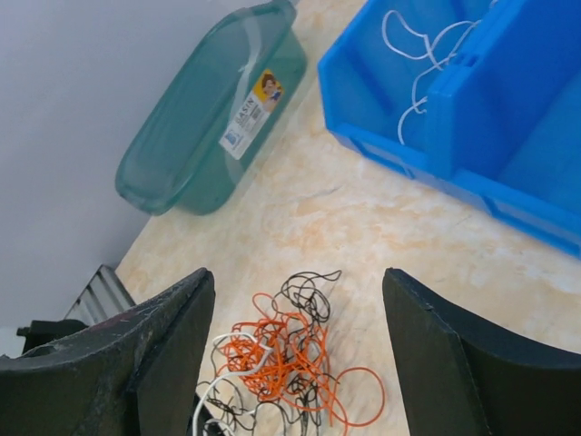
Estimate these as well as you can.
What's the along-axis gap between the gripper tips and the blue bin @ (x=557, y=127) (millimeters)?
187mm
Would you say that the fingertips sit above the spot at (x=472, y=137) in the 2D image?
no
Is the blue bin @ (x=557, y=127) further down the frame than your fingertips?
no
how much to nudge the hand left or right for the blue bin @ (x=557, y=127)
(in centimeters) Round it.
21cm right
